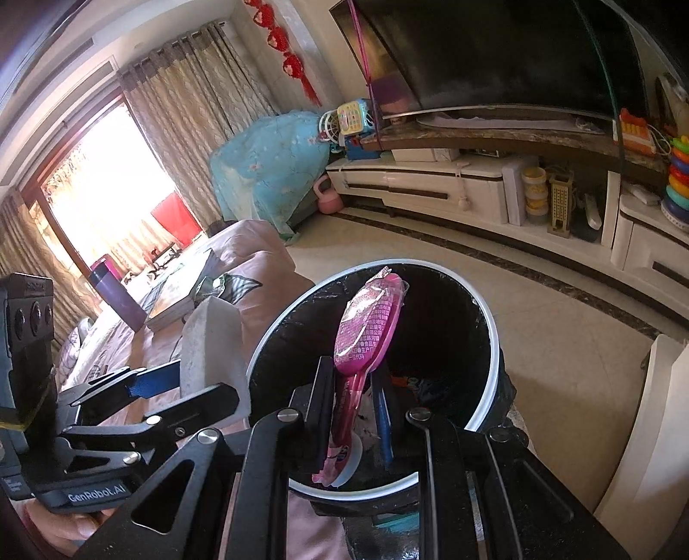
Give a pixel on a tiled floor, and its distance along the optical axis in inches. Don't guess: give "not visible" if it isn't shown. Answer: (538,301), 26.1 inches
